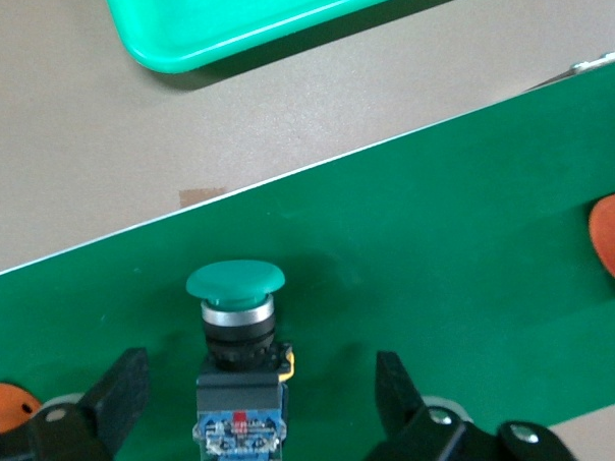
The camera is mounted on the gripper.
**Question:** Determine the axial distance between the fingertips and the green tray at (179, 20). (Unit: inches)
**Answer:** Approx. 3.6 inches

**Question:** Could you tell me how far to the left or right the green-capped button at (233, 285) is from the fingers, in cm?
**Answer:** Left: 1.2 centimeters

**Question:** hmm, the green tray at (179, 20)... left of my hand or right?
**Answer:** Left

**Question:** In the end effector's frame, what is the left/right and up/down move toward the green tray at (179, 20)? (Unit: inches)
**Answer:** Left: 2.2 inches, up: 6.7 inches

